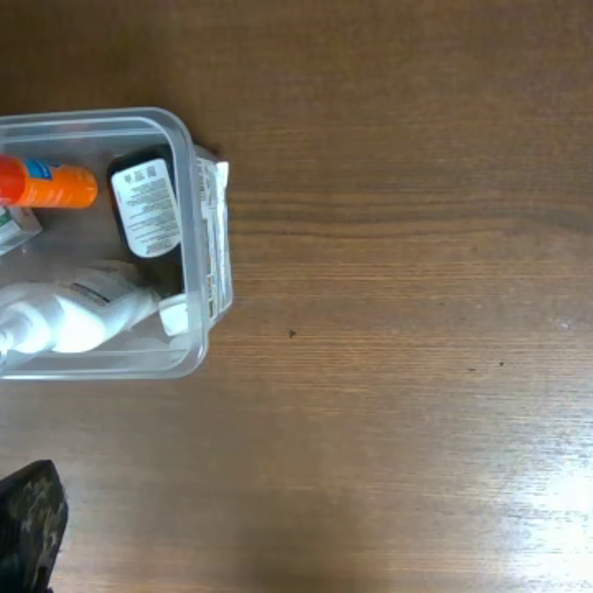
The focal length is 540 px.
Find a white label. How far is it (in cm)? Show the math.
Position in the image: (142, 188)
Edge pixels: (136, 166), (161, 253)
Size in pixels = √((161 − 136)² + (253 − 166)²) = 91 px
Physical size ≈ 5.4 cm
Depth = focal length × physical size ÷ size in pixels = 540 × 5.4 ÷ 91 = 32.0 cm
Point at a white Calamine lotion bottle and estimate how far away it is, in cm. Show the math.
Position in the image: (61, 318)
Edge pixels: (43, 283), (61, 352)
Size in pixels = √((61 − 43)² + (352 − 283)²) = 71 px
Physical size ≈ 3.7 cm
Depth = focal length × physical size ÷ size in pixels = 540 × 3.7 ÷ 71 = 28.1 cm
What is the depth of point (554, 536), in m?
0.362
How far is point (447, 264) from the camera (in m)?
0.341
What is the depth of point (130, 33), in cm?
34.3
